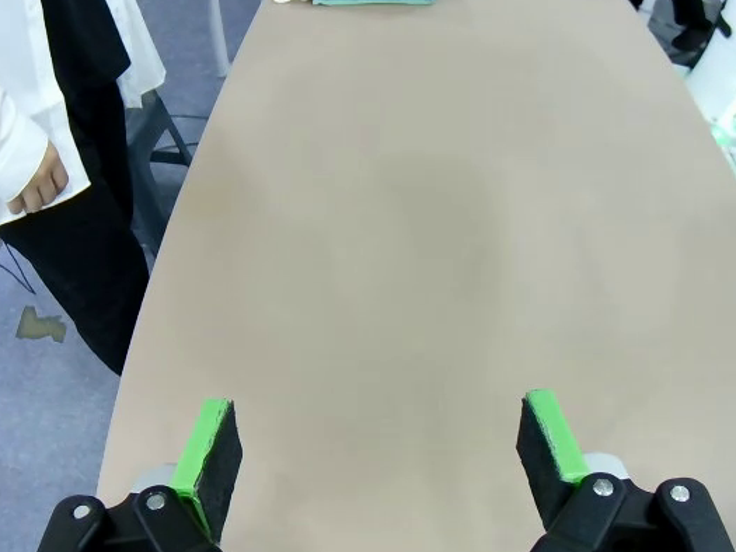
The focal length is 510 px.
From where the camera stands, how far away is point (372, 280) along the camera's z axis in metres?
0.392

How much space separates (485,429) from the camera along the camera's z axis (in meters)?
0.329

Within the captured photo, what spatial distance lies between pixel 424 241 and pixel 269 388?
171 millimetres

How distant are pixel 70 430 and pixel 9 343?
391mm

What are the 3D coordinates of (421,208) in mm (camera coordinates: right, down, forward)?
(46, -58, 433)

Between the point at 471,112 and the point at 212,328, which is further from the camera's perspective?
the point at 471,112

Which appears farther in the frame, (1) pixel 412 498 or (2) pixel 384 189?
(2) pixel 384 189

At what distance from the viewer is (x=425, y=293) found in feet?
1.267

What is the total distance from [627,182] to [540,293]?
0.179 metres

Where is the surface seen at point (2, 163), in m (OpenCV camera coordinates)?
(-0.383, -0.116, 0.425)

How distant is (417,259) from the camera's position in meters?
0.404

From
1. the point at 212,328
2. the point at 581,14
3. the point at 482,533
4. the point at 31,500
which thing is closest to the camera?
the point at 482,533

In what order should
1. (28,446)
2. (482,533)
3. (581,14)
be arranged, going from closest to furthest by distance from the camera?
(482,533) < (581,14) < (28,446)

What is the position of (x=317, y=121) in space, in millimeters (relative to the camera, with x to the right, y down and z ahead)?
(-51, -156, 495)

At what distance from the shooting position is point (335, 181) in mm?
448

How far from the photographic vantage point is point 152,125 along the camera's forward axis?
1.210m

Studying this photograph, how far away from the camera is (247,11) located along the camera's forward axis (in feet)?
7.449

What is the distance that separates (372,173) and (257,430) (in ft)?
0.813

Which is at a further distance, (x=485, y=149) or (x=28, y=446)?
(x=28, y=446)

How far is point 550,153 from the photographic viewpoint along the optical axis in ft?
1.569

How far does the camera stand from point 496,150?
47.6 cm

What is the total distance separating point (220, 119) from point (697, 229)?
501 millimetres

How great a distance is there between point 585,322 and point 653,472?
130 mm
